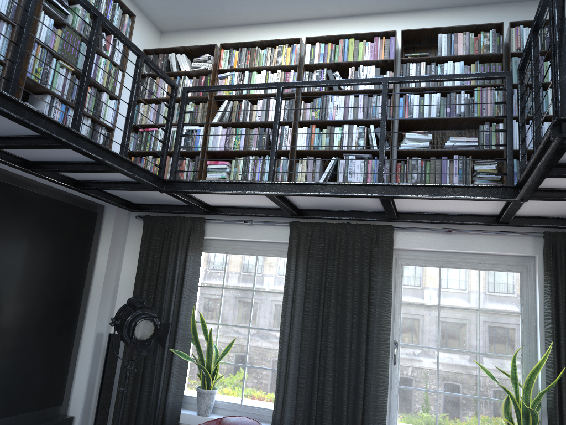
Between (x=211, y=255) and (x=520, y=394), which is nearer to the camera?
(x=520, y=394)

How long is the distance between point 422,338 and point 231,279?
1.84m

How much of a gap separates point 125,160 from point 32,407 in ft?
7.54

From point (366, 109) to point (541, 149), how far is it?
203cm

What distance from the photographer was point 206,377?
4356 mm

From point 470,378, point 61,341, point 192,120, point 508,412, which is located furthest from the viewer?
point 192,120

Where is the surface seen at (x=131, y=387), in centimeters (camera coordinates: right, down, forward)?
(-139, 179, 452)

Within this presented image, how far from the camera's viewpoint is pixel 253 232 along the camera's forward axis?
468 centimetres

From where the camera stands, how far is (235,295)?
15.5ft

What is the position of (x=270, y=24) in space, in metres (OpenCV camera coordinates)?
(-0.14, -1.80, 5.22)

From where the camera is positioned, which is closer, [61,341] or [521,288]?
[521,288]

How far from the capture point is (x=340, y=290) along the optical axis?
4.23 m

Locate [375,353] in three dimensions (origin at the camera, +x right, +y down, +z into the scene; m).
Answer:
(0.75, 1.31, 3.97)

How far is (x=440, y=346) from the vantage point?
4100 mm

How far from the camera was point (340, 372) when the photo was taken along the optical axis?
4.04 metres

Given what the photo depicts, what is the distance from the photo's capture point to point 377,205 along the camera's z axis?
408cm

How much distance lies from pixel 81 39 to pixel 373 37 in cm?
258

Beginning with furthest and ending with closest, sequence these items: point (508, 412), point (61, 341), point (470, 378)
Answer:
point (61, 341) → point (470, 378) → point (508, 412)

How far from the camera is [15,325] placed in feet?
12.7

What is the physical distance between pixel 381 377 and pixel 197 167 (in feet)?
8.18

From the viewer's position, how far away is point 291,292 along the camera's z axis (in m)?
4.34

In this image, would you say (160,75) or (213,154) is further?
(213,154)

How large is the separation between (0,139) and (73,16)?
4.18 ft
